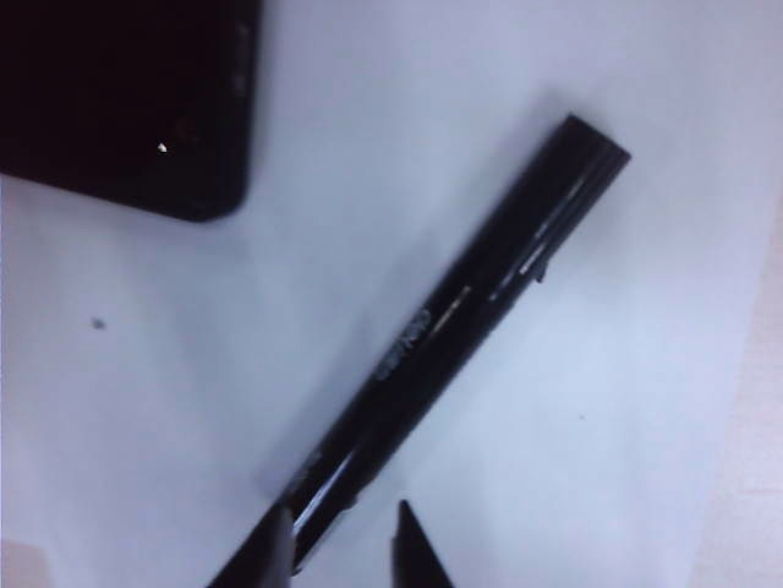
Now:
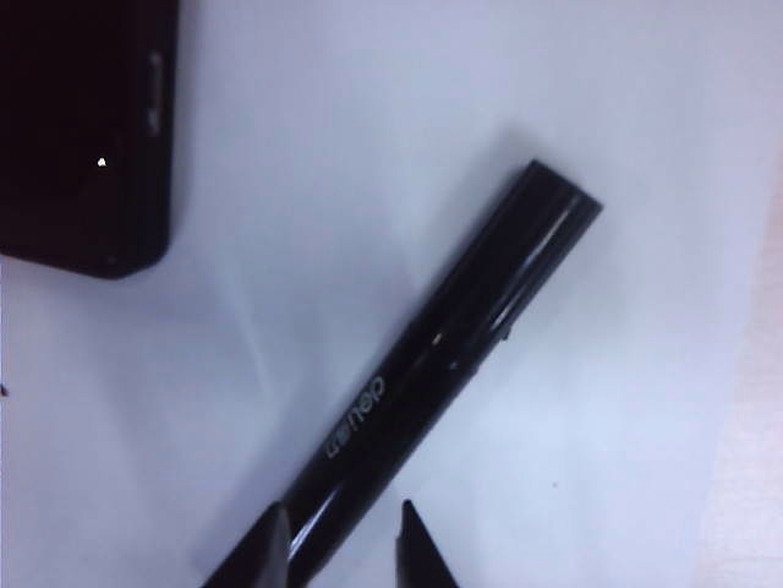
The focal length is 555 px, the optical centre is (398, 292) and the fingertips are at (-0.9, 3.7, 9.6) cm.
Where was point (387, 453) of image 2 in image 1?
[430, 378]
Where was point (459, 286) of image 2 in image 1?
[499, 227]
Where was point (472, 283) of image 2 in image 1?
[511, 225]
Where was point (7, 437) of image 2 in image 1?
[98, 365]
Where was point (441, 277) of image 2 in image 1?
[483, 223]
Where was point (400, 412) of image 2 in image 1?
[442, 342]
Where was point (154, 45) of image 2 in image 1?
[242, 19]
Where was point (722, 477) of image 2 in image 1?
[736, 412]
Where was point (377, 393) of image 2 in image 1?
[423, 323]
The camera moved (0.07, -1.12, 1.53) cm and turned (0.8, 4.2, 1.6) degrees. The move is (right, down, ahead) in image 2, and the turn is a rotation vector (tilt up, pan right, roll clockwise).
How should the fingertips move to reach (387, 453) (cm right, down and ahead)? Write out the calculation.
In image 1: (430, 378)
Lens distortion: small
Without the rotation = (430, 378) rotated by (-0.8, -4.2, -1.6) degrees = (392, 385)
Shift in y = 385 − 453 = -68 px
Pixels from centre = 385 − 292 = 93 px
Depth = (focal length × move down − pixels from centre × move ahead) ÷ shift = (555 × (-1.12) − 93 × 1.53) ÷ (-68) = (-621.6 − 142.29) ÷ (-68) = -763.89 ÷ (-68) = 11.2 cm
Right of the camera = (x − centre x) × depth ÷ focal length = (387 − 398) × 11.2 ÷ 555 = -0.2 cm
Down from the camera = (y − centre y) × depth ÷ focal length = (453 − 292) × 11.2 ÷ 555 = 3.2 cm
From the fingertips = (right, down, depth) − fingertips = (-0.2, 3.2, 11.2) − (-0.9, 3.7, 9.6) = (0.7, -0.5, 1.6) cm
Would closing now pinch that exact spot? no
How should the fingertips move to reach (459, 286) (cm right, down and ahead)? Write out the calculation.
In image 1: (499, 227)
Lens distortion: small
Without the rotation = (499, 227) rotated by (-0.8, -4.2, -1.6) degrees = (456, 233)
Shift in y = 233 − 286 = -53 px
Pixels from centre = 233 − 292 = -59 px
Depth = (focal length × move down − pixels from centre × move ahead) ÷ shift = (555 × (-1.12) − (-59) × 1.53) ÷ (-53) = (-621.6 − (-90.27)) ÷ (-53) = -531.33 ÷ (-53) = 10.0 cm
Right of the camera = (x − centre x) × depth ÷ focal length = (459 − 398) × 10.0 ÷ 555 = 1.1 cm
Down from the camera = (y − centre y) × depth ÷ focal length = (286 − 292) × 10.0 ÷ 555 = -0.1 cm
From the fingertips = (right, down, depth) − fingertips = (1.1, -0.1, 10.0) − (-0.9, 3.7, 9.6) = (2.0, -3.8, 0.4) cm
Would closing now pinch that exact spot? no
